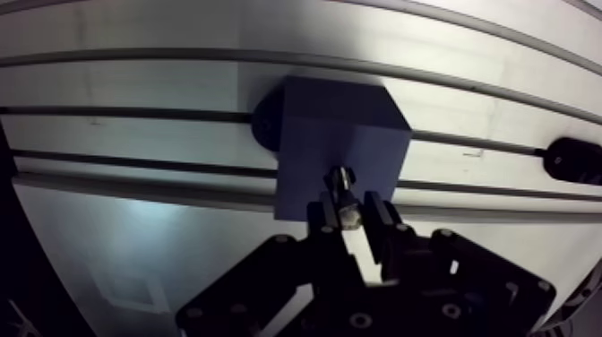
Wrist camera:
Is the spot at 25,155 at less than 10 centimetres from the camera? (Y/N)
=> N
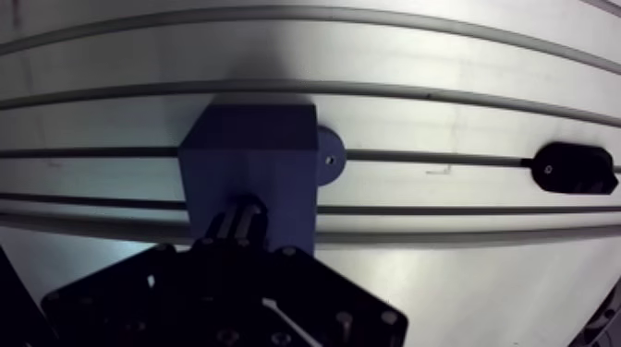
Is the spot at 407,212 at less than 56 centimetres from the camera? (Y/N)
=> Y
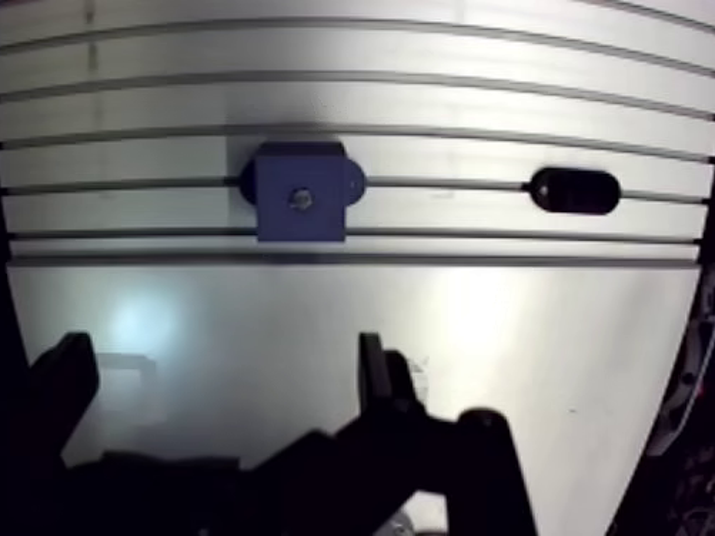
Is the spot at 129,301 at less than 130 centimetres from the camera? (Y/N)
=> Y
